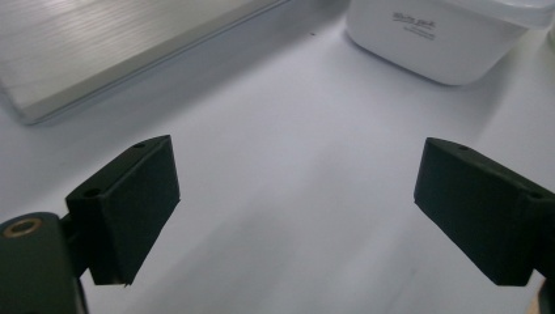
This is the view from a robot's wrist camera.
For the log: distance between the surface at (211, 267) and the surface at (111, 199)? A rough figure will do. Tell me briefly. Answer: As the crow flies, the surface at (211, 267) to the surface at (111, 199) is 7 centimetres.
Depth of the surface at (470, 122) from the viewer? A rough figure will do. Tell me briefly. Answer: The distance from the camera to the surface at (470, 122) is 18 centimetres.
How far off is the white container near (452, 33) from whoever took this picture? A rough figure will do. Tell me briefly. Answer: The distance from the camera to the white container near (452, 33) is 17 centimetres.
